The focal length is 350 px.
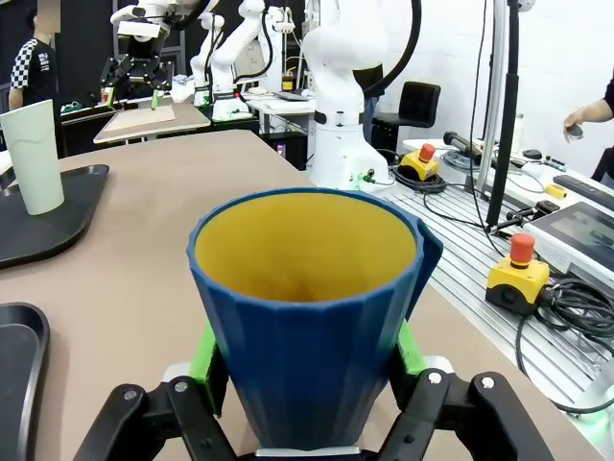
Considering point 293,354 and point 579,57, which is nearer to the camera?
point 293,354

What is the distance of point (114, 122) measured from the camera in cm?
185.9

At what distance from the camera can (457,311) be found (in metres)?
0.247

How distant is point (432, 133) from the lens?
2.740 m

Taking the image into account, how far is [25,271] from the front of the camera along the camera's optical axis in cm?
27.9

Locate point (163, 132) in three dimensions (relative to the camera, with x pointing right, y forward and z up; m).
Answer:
(-0.688, 1.529, 0.501)

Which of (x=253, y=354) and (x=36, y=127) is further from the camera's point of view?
(x=36, y=127)

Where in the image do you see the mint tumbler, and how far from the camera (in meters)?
(35, 157), 0.371 meters

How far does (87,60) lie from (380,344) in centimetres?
502.3

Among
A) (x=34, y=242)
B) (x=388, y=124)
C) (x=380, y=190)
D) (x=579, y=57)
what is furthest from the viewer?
(x=388, y=124)

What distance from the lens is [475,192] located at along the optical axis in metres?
0.859

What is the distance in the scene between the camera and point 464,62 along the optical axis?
2.244 meters

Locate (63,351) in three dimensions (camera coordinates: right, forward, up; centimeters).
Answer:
(-17.3, 19.6, -8.2)

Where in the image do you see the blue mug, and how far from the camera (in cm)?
(311, 326), 7.8 cm

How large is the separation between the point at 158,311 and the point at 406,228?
20.6 centimetres

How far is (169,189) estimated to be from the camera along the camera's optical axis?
47.4cm

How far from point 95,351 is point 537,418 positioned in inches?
11.44

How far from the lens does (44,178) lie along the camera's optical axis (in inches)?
15.60

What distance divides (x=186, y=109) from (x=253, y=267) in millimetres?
2200
